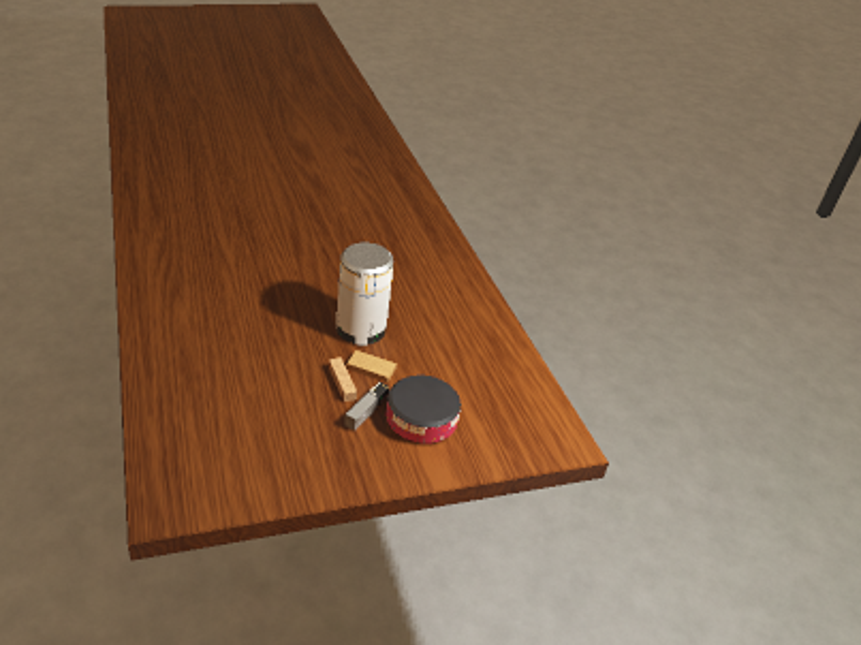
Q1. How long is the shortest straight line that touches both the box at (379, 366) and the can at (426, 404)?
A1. 28 millimeters

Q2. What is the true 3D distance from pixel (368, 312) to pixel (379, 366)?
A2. 68 millimeters

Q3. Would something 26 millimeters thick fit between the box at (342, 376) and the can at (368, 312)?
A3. Yep

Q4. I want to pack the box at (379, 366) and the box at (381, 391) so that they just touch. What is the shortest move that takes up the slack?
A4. 21 millimeters

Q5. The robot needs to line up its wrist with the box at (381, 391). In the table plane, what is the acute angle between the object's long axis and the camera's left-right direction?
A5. 59 deg

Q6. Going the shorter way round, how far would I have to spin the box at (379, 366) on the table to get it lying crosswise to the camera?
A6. 19 deg

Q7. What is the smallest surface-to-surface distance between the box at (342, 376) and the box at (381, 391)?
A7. 14 millimeters

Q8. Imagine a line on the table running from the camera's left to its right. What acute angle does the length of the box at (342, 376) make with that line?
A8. 67 deg

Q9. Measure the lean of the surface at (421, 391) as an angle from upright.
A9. 90 deg

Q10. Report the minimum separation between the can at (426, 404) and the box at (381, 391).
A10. 8 millimeters

